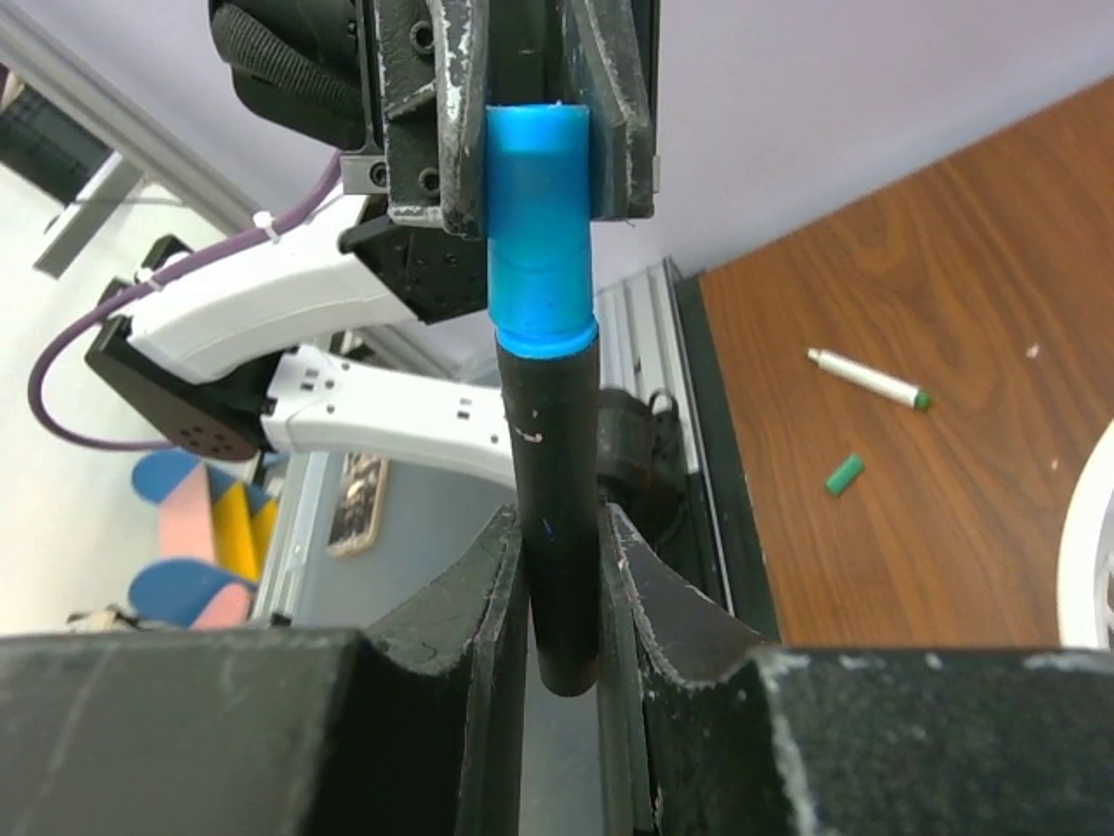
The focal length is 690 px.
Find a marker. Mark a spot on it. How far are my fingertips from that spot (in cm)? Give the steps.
Where the fingertips would meet: at (564, 511), depth ≈ 14.9 cm
Marker: at (829, 361), depth ≈ 54.7 cm
Forward = object depth - fingertip depth = 54.7 - 14.9 = 39.8 cm
Right of the fingertips ≈ 20.9 cm
Down from the fingertips ≈ -7.2 cm
Straight-line distance = √(forward² + right² + down²) = √(39.8² + 20.9² + (-7.2)²) = 45.5 cm
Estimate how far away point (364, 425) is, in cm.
43.7
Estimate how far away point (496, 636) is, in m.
0.08
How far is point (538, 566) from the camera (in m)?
0.12
